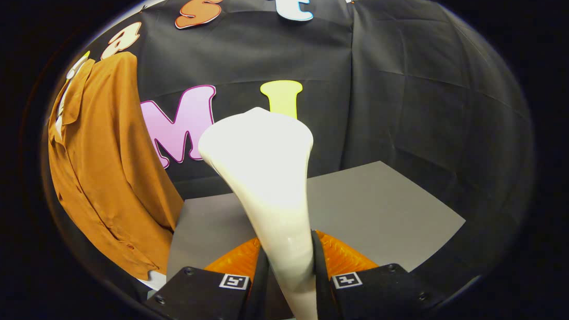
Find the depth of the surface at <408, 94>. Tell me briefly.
54.7 cm or so.

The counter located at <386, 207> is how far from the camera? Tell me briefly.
Looks like 26.2 cm.

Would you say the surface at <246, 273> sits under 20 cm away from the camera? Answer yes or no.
yes

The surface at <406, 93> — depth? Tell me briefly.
Around 55.4 cm.

